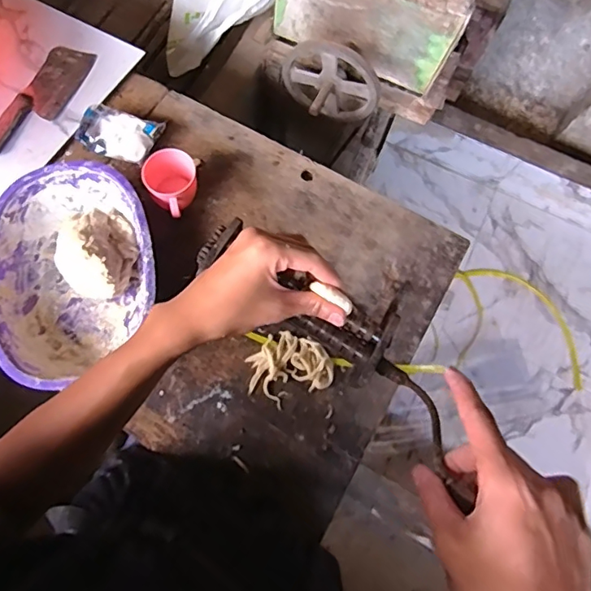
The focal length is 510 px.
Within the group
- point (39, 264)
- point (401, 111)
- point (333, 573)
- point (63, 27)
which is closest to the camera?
point (333, 573)

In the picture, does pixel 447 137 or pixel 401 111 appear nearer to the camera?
pixel 401 111

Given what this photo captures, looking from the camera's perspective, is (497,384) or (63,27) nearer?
(63,27)

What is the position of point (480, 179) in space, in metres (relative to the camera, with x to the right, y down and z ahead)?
(0.595, -0.397, 1.731)

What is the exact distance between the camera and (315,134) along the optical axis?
1.20 metres

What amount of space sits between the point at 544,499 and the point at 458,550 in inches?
2.25

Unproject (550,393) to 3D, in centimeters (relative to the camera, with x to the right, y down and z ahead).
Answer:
(71.3, 26.1, 162.5)

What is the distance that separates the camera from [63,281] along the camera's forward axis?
0.68 m

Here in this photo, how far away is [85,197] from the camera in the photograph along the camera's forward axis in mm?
703

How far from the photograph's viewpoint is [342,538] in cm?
148.6

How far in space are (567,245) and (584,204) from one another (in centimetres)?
14.7

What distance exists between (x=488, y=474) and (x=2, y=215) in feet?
2.06

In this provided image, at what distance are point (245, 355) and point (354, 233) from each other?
0.781 feet

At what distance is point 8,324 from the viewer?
626 millimetres

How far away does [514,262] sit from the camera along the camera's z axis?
5.544 ft

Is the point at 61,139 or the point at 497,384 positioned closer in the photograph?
the point at 61,139

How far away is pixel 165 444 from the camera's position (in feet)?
2.12

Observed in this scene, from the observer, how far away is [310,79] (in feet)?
3.28

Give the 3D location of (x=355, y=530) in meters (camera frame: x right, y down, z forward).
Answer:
(0.141, 0.601, 1.475)

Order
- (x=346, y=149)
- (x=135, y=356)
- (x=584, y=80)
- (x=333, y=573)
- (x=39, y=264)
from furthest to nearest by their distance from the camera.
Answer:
1. (x=584, y=80)
2. (x=346, y=149)
3. (x=39, y=264)
4. (x=333, y=573)
5. (x=135, y=356)

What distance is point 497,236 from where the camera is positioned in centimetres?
170.9

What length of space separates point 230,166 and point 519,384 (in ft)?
3.96

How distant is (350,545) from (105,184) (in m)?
1.18
